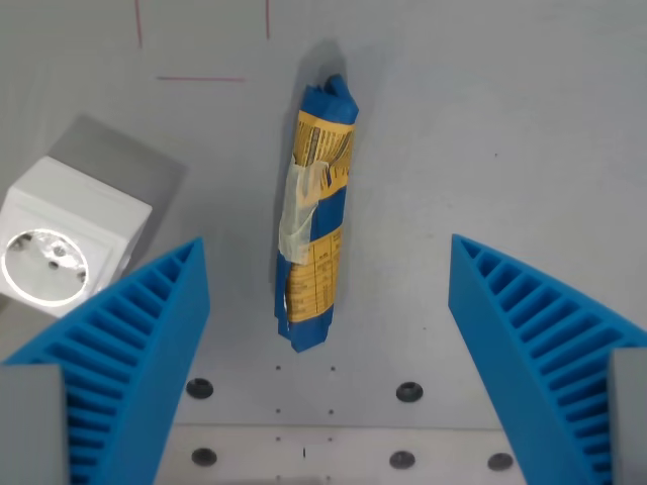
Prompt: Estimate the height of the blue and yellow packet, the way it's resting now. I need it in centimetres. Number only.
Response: 3.6

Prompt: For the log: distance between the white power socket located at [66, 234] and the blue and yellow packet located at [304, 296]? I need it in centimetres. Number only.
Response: 12.7

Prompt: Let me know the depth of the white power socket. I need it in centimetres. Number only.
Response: 30.7

